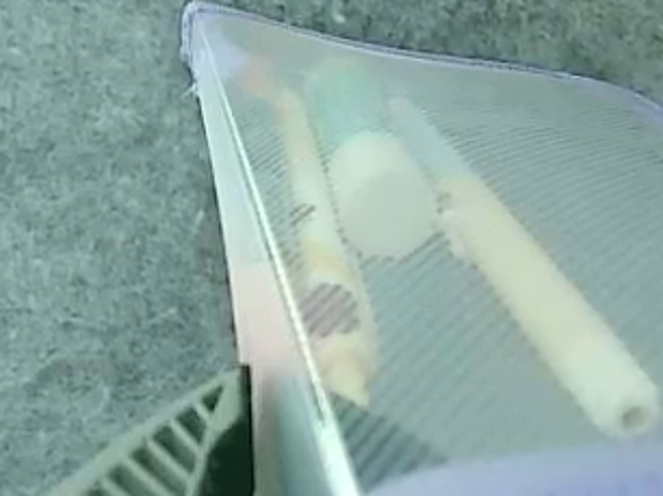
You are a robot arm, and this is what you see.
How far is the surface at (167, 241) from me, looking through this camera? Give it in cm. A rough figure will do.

26

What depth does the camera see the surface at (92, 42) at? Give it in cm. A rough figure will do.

25

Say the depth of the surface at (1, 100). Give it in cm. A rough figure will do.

24

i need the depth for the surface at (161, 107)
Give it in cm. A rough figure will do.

25

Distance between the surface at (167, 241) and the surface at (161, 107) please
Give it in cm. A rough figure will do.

3

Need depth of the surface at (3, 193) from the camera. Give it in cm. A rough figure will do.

25

